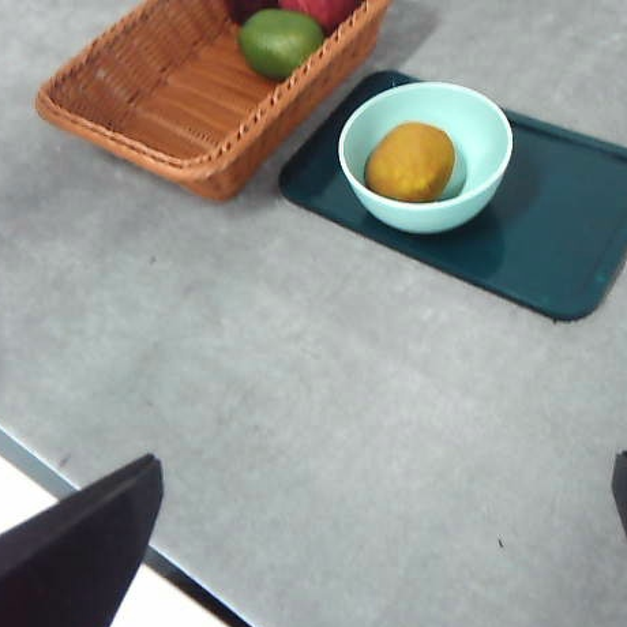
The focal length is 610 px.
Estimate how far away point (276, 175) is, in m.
0.504
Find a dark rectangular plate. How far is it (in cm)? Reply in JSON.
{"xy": [567, 220], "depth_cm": 45.0}
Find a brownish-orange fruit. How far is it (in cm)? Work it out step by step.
Pixel: (410, 162)
Edge pixels: (373, 152), (451, 172)
Size in the image = sqrt((451 - 373)^2 + (172 - 152)^2) = 81 px
Real size ≈ 5.8 cm
Depth = focal length * real size / size in the image = 610 * 5.8 / 81 = 43.7 cm
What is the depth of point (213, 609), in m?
0.341
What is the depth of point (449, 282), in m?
0.436
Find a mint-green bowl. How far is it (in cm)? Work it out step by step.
Pixel: (479, 130)
Edge pixels: (338, 158), (510, 158)
Size in the image = 510 - 338 = 172 px
Real size ≈ 11.6 cm
Depth = focal length * real size / size in the image = 610 * 11.6 / 172 = 41.1 cm
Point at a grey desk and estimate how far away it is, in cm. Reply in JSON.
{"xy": [350, 410], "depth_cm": 39.1}
